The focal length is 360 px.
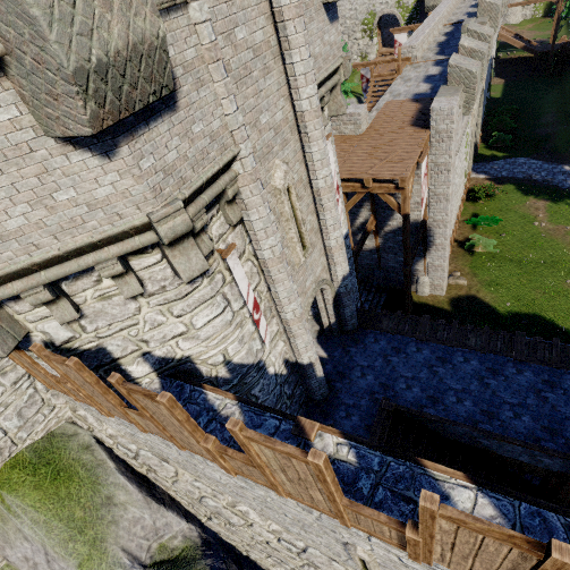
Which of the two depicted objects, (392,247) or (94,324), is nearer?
(94,324)

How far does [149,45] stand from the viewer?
4.02 metres

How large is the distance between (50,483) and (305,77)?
34.1 feet

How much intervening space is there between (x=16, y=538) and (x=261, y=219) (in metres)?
8.40

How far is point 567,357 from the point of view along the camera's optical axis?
34.8 ft

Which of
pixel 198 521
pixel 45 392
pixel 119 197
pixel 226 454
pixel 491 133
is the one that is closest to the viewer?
pixel 119 197

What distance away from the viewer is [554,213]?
2401 cm

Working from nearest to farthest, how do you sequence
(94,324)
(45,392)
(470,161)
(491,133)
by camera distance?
(94,324) < (45,392) < (470,161) < (491,133)

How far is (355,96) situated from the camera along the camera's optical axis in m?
39.9

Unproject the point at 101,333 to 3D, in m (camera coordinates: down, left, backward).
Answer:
(0.85, 3.19, -6.57)

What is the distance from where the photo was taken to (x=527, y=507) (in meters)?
4.41

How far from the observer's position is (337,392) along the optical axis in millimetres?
11831

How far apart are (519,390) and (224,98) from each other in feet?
35.8

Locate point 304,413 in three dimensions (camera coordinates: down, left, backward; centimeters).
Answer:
(410, -65, -1162)

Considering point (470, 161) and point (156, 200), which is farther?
point (470, 161)

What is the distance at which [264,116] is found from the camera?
752cm

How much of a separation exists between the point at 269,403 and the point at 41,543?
213 inches

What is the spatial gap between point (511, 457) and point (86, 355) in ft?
36.5

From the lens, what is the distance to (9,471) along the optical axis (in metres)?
8.09

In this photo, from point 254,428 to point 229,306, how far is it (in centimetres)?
248

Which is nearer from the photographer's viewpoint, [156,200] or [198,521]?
[156,200]

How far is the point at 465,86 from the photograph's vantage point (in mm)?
15357

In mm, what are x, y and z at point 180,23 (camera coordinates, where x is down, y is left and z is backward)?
(-3486, 1371, -4904)
